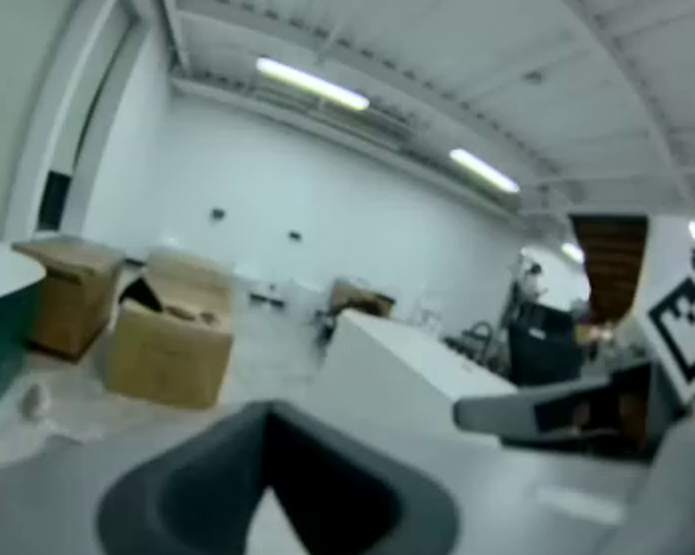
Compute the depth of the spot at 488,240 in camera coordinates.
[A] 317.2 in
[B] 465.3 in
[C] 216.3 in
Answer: C
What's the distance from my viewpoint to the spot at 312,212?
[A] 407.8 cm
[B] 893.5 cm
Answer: A
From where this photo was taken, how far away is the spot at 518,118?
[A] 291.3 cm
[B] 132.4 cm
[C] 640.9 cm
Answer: A
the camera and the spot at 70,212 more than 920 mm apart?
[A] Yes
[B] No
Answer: A
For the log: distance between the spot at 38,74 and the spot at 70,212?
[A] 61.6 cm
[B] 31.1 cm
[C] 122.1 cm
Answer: C
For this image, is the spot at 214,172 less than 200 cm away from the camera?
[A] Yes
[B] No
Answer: B
